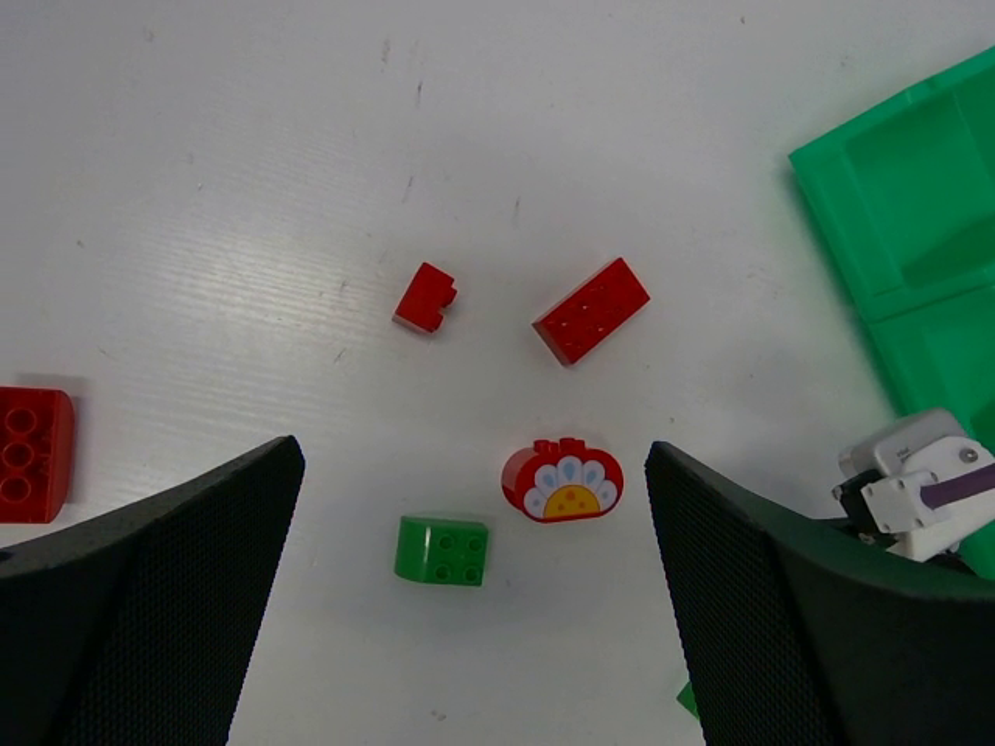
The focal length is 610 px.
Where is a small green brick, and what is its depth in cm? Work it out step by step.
Pixel: (440, 550)
Edges: (396, 548), (486, 555)
Apparent size = sqrt((486 - 396)^2 + (555 - 548)^2) = 90 px
Real size ≈ 5.0 cm
Depth = focal length * real size / apparent size = 610 * 5.0 / 90 = 33.9 cm
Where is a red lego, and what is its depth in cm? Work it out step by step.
Pixel: (607, 302)
Edges: (549, 347), (635, 278)
Apparent size = sqrt((635 - 549)^2 + (347 - 278)^2) = 110 px
Real size ≈ 6.5 cm
Depth = focal length * real size / apparent size = 610 * 6.5 / 110 = 36.0 cm
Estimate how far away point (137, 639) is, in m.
0.084
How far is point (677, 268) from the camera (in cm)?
38.2
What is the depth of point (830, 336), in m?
0.407
